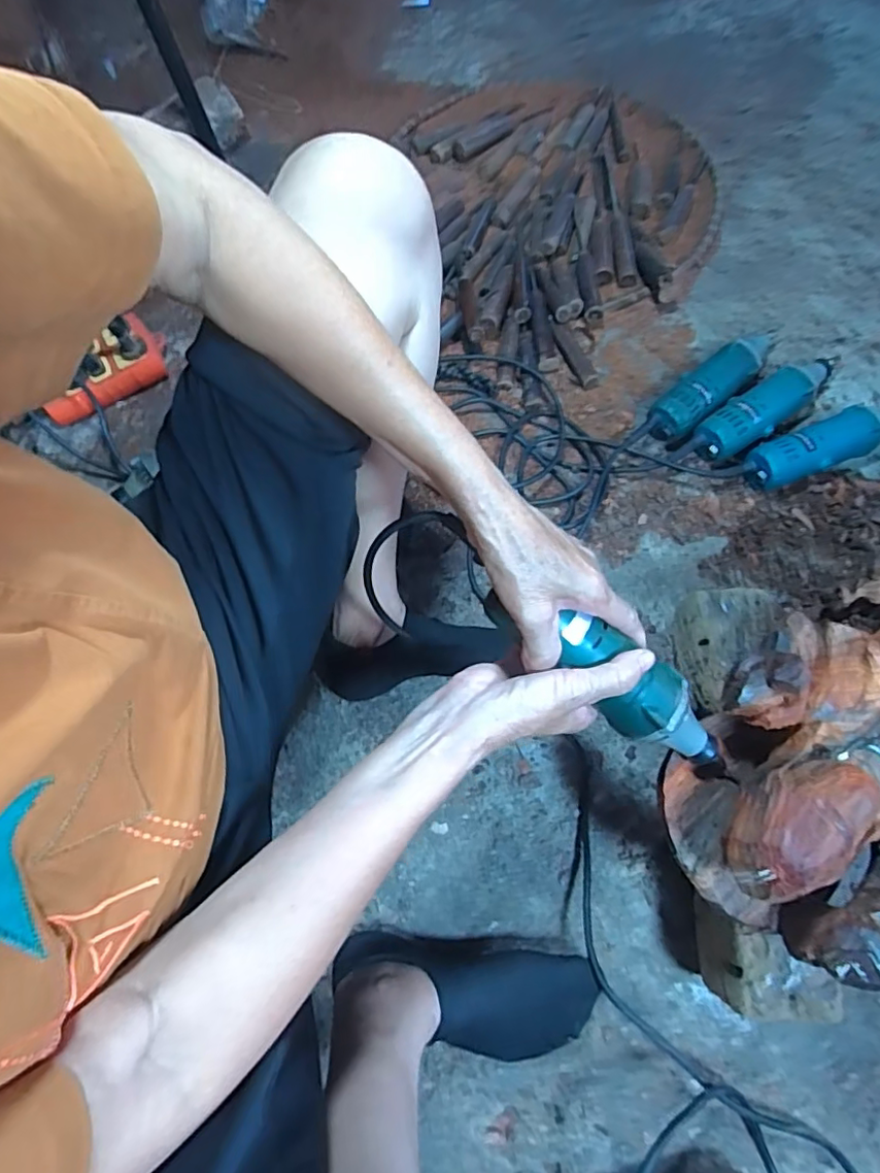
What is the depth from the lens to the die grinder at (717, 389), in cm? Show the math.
Edges: (650, 434), (770, 335)
True size across the view ≈ 19.0 cm
Size in pixels = √((770 - 650)² + (434 - 335)²) = 156 px
Focal length ≈ 590 px
Distance = focal length × true size / size in pixels = 590 × 19.0 / 156 = 71.9 cm
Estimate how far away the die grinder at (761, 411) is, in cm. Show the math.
Edges: (698, 451), (831, 365)
True size across the view ≈ 18.9 cm
Size in pixels = √((831 - 698)² + (451 - 365)²) = 158 px
Distance = focal length × true size / size in pixels = 590 × 18.9 / 158 = 70.6 cm
